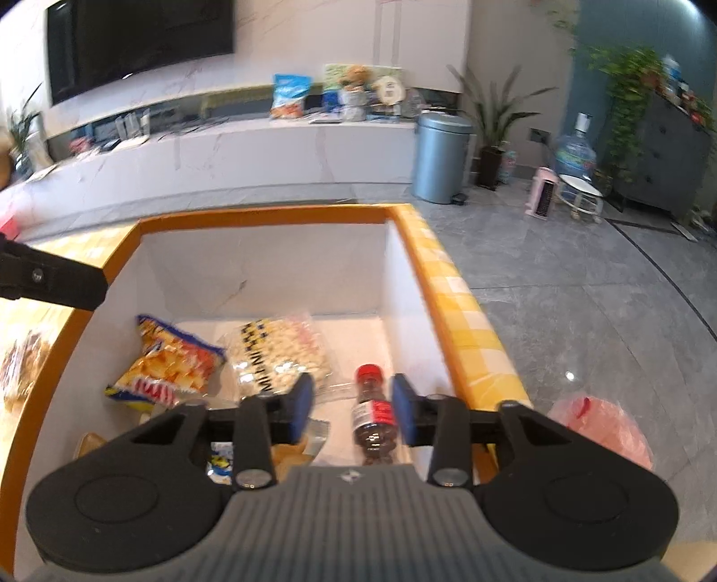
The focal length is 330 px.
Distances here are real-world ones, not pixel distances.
Q1. Distance, point [266, 104] to point [580, 236]?
A1. 1.71 metres

Q2. Tell me the distance between the camera and point [580, 236].
A2. 1.34 metres

Q3. Between point [127, 348] and point [422, 149], which is further from where the shot was taken?
A3. point [422, 149]

Q4. Depth reading at point [196, 357]?
A4. 0.22 metres

Q5. Depth of point [277, 96] from the viewer?
A5. 1.42 metres

Q6. What's the distance to point [266, 104] from the camera position?
A6. 1.48 metres

Q7. Calculate the distance from point [422, 149] to point [600, 75].
A7. 1.49 metres

